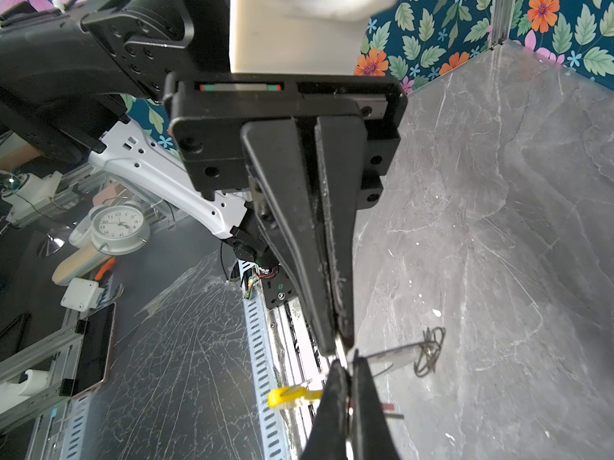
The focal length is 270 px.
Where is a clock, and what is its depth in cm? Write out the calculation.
Location: (120, 227)
Edges: (113, 205), (125, 254)
Size in pixels = √((125 - 113)² + (254 - 205)²) = 50 px
True size ≈ 12.0 cm
Depth = focal length · true size / size in pixels = 270 · 12.0 / 50 = 64.8 cm
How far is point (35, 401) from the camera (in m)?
0.539
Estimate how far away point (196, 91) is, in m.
0.102
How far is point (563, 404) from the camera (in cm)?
33.7
